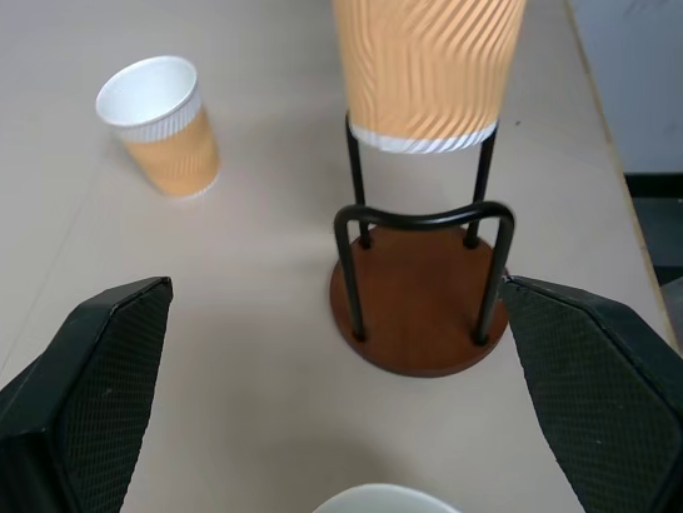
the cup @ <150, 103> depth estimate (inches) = 14.3
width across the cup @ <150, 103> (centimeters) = 6.0
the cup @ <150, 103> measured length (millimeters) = 100
